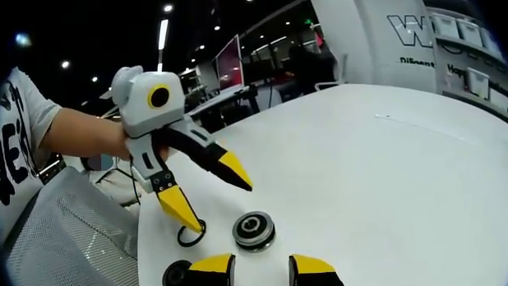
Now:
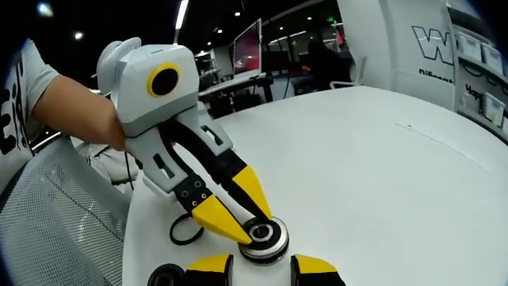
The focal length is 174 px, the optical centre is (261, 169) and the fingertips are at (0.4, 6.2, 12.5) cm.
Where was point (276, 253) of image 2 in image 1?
[264, 239]
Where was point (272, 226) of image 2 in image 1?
[259, 218]
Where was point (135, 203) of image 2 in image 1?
[143, 214]
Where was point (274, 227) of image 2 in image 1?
[260, 219]
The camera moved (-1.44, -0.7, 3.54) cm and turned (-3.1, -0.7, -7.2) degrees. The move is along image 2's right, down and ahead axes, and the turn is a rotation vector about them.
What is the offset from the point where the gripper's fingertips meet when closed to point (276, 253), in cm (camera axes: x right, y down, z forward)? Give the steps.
Same point in image 1: (264, 239)
Lens distortion: too large to triangulate
Depth ≈ 12.1 cm
Right of the camera ≈ 1.2 cm
Down from the camera ≈ 6.3 cm
From the fingertips = (right, down, depth) - fingertips = (1.2, 6.3, 12.1) - (0.4, 6.2, 12.5) = (0.8, 0.1, -0.4) cm
Between the fingers? yes
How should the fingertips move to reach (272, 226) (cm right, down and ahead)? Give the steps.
Same point in image 1: (259, 218)
Lens distortion: small
With the camera's turn undone = (259, 218) rotated by (3.1, 0.7, 7.2) degrees = (256, 208)
Disparity in y = 208 - 226 = -18 px
Pixels from centre = 208 - 169 = 39 px
Depth = (focal length · move down - pixels from centre · move ahead) / disparity = (174 · (-0.7) - 39 · 3.54) / (-18) = (-121.8 - 138.06) / (-18) = -259.86 / (-18) = 14.4 cm
Right of the camera ≈ 1.0 cm
Down from the camera ≈ 4.9 cm
From the fingertips = (right, down, depth) - fingertips = (1.0, 4.9, 14.4) - (0.4, 6.2, 12.5) = (0.6, -1.3, 1.9) cm
Between the fingers? no
